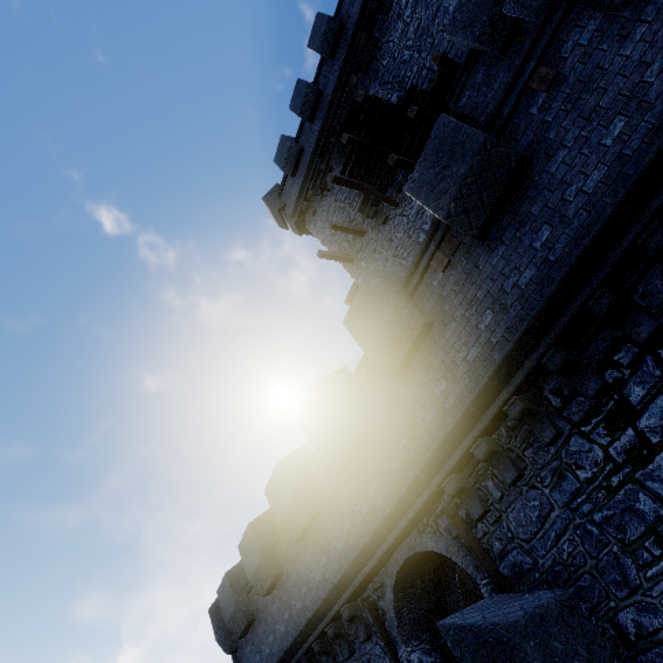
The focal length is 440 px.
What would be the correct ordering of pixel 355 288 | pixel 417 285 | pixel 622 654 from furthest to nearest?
pixel 355 288 > pixel 417 285 > pixel 622 654

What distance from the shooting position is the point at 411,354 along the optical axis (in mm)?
8416

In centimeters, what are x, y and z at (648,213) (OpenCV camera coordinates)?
(393, -144, 548)

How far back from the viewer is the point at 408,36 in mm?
16604

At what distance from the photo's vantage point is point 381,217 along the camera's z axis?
17159 millimetres

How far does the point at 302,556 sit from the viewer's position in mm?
11591

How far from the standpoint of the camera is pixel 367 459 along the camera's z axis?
9.52 metres

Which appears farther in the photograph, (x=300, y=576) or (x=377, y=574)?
(x=300, y=576)

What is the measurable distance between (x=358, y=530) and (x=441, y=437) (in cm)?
353

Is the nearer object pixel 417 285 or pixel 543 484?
pixel 543 484

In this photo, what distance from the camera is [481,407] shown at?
7.29m

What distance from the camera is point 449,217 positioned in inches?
292

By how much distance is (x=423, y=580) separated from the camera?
9751 millimetres

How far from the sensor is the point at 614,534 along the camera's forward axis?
230 inches

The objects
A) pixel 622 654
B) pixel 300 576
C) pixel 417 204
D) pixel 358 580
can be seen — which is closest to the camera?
pixel 622 654

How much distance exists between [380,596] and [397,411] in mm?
4567

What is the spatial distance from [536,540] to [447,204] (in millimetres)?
5646

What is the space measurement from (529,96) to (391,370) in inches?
197

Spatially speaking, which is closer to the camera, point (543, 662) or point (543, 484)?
point (543, 662)

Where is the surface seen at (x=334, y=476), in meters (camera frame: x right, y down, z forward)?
(0.11, 3.58, 10.51)

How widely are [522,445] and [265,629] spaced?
11.1m

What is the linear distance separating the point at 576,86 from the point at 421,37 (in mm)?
11904

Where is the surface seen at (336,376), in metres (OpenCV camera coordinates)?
(0.15, 1.16, 10.91)
